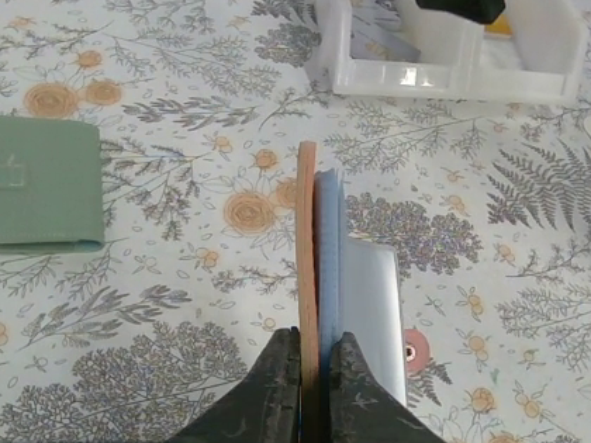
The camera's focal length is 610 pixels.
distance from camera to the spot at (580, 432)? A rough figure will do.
~417mm
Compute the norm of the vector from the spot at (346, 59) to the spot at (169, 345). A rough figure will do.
~275mm
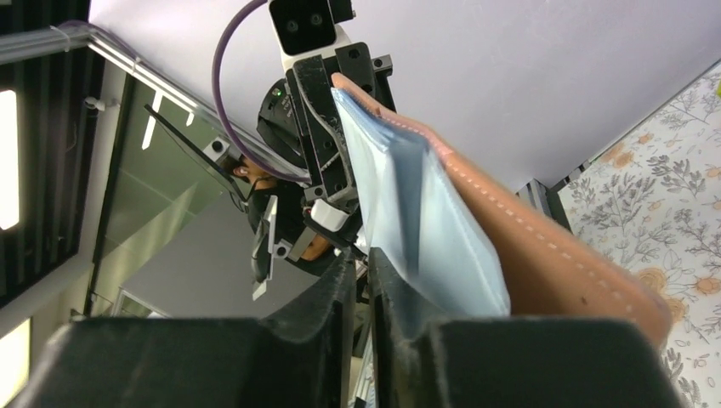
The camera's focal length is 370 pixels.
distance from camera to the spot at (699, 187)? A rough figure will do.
~398mm
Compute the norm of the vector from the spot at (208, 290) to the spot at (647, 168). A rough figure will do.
~2177mm
